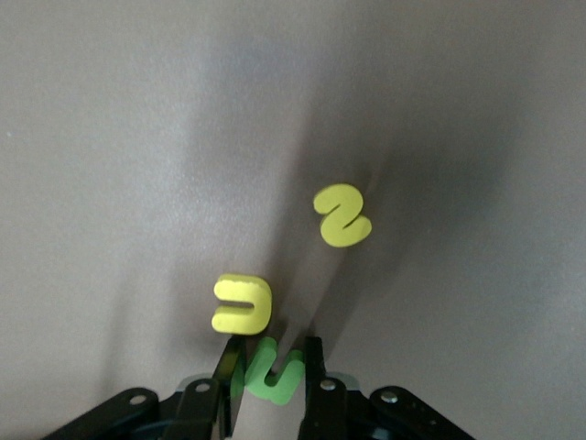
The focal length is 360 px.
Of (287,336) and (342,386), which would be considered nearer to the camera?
(342,386)

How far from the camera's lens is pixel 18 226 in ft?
0.471

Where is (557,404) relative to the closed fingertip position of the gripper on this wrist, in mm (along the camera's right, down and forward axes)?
(132, 22, 0)

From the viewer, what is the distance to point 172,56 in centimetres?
13.3

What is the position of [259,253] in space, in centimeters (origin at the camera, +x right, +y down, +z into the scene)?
(-1.5, 1.2, 14.8)

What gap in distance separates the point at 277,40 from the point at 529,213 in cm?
12.4

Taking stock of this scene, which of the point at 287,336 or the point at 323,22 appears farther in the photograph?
the point at 287,336

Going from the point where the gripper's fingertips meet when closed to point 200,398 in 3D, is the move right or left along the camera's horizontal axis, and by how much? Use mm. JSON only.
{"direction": "left", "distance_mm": 20}

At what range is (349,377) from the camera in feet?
0.514

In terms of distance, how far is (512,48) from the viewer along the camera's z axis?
136mm

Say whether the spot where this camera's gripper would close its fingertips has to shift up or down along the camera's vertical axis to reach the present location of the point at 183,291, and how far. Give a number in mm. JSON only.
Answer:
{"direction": "up", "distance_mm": 33}

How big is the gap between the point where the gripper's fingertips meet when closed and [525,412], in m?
0.121

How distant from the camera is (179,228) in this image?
5.73 inches

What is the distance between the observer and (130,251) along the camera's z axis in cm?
14.7

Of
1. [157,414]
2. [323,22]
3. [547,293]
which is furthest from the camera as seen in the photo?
[547,293]

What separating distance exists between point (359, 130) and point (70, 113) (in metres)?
0.112

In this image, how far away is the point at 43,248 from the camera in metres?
0.145

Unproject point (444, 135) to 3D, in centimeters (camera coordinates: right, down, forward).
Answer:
(5.9, -3.6, 14.1)

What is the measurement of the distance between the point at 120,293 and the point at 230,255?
5.0 centimetres

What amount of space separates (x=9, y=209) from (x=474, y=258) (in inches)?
7.61

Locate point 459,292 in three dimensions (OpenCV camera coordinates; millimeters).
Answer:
(71, 30, 154)

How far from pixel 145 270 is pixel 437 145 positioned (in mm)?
131

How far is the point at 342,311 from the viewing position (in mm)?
154

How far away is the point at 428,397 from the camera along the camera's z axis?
16.3 cm

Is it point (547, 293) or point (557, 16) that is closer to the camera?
point (557, 16)

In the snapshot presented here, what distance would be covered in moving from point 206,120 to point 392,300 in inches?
4.22

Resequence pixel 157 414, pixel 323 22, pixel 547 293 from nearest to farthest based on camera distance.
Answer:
pixel 157 414 < pixel 323 22 < pixel 547 293
